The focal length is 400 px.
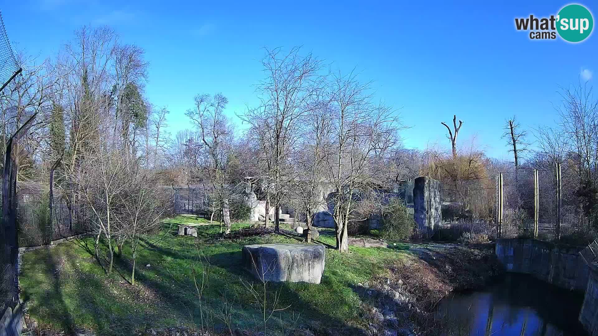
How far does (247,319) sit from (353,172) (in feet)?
20.1

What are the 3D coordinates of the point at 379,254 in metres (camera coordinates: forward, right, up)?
(13.31, 2.70, -2.89)

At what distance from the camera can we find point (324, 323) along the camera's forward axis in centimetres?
815

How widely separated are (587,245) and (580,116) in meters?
4.67

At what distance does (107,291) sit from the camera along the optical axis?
8.45m

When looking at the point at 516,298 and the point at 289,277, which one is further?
the point at 516,298

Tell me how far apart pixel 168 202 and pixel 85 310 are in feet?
44.7

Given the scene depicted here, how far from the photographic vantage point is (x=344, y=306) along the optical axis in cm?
905

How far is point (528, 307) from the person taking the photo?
11.3 meters

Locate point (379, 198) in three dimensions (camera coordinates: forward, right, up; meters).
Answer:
(13.17, 2.65, -0.99)

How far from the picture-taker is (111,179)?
9594mm

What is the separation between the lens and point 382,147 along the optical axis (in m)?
12.3

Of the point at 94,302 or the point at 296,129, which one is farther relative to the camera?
the point at 296,129

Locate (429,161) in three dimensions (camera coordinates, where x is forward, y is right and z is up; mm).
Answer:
(27688, 9025, 443)

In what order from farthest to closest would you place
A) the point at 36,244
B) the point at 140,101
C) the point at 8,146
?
the point at 140,101, the point at 36,244, the point at 8,146

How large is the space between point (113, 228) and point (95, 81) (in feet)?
60.3

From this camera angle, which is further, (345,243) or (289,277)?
(345,243)

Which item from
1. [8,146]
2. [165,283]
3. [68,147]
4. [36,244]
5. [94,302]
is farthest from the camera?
[68,147]

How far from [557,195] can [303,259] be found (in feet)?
30.7

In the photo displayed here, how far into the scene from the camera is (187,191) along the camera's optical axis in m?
28.9

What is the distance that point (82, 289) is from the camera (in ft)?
27.2

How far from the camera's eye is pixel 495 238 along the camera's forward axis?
16.5 metres

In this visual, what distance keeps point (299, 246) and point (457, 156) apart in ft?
60.2
